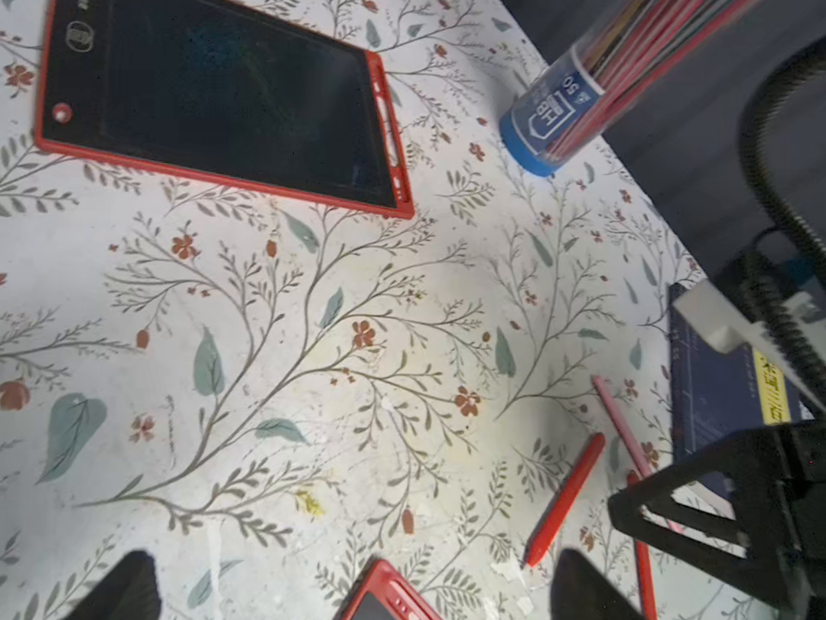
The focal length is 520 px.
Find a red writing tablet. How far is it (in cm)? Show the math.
Position in the image: (185, 84)
Endpoints: (45, 44), (393, 111)
Apparent size = sqrt((393 - 45)**2 + (111 - 44)**2) = 354 px
True size ~ 22.3 cm
Distance = focal length * true size / apparent size = 520 * 22.3 / 354 = 32.8 cm
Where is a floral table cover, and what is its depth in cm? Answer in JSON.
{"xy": [271, 390], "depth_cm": 25.0}
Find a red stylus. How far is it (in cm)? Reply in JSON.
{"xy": [583, 467], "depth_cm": 32.6}
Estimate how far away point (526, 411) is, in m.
0.326
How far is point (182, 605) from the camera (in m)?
0.196
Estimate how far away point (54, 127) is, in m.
0.248
